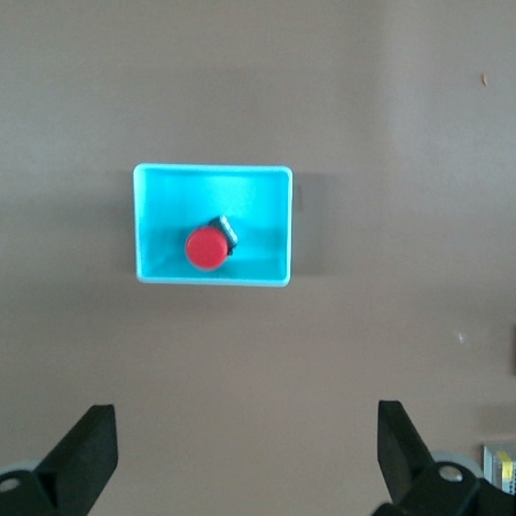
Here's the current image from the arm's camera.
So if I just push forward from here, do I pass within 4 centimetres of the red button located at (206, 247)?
nope
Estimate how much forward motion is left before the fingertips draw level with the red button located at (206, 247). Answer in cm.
24.6 centimetres
